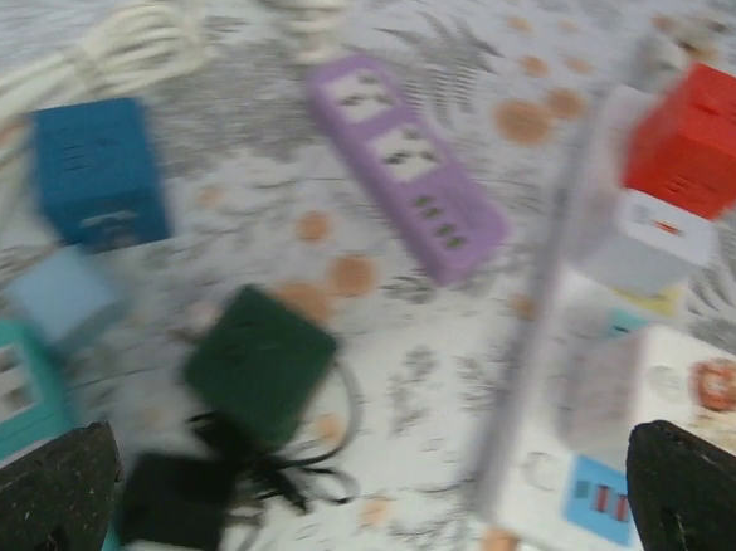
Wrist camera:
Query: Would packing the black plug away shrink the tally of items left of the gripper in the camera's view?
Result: Yes
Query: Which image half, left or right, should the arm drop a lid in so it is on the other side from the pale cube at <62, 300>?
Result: Right
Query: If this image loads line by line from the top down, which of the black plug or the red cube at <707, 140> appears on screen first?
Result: The red cube
